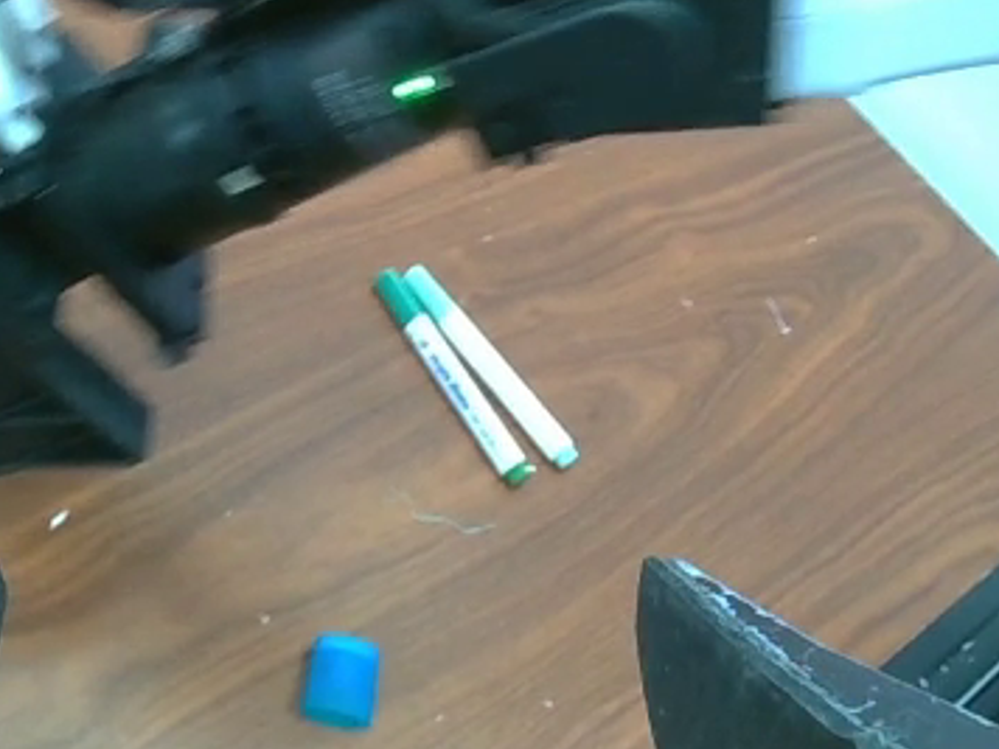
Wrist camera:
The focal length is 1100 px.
Question: Is the pen @ (458, 388) beyond where the jaws end up after a 0.5 metres advance along their pointing direction?
Answer: No

Question: The pen @ (458, 388), relative to the gripper: left side or right side? Answer in a sentence.
Answer: To line up with the pen @ (458, 388), the gripper must shift right.

Question: Estimate the distance from the fingertips to the cap @ (340, 691). Answer in a sentence.
Answer: From the fingertips, the distance to the cap @ (340, 691) comes to 0.272 metres.

